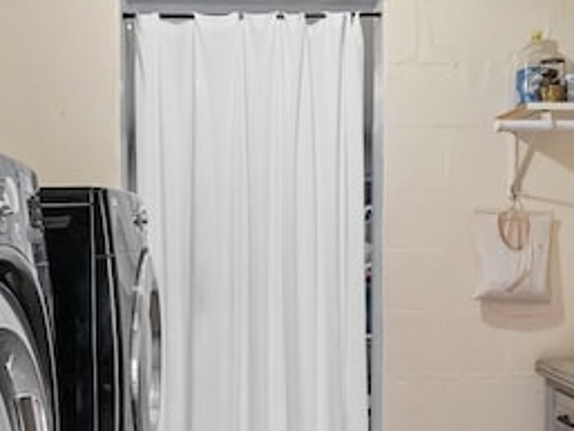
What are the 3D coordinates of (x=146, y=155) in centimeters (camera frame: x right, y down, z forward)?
(-44, -19, 274)

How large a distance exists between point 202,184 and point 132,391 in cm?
106

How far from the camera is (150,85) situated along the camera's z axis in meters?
2.74

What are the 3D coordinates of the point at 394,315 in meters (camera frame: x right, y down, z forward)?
(0.33, 0.31, 2.72)

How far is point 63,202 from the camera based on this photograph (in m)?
1.70

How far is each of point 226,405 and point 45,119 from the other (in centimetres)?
104

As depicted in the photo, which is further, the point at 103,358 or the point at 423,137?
the point at 423,137

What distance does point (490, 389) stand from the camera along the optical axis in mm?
2744

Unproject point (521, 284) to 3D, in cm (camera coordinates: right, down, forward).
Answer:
(71, 21, 269)

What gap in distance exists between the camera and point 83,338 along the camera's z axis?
1659mm

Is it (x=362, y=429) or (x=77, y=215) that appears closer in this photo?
(x=77, y=215)

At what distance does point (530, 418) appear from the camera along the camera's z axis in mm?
2746

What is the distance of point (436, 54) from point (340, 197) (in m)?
0.53

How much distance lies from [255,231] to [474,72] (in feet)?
2.74

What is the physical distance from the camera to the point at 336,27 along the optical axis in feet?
9.13

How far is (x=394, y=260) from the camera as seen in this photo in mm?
2726

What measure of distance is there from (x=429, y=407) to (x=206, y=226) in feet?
2.92

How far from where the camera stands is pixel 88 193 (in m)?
1.70

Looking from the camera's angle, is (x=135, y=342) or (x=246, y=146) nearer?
(x=135, y=342)

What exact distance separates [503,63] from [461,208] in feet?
1.53

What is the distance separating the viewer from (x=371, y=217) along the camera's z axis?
112 inches
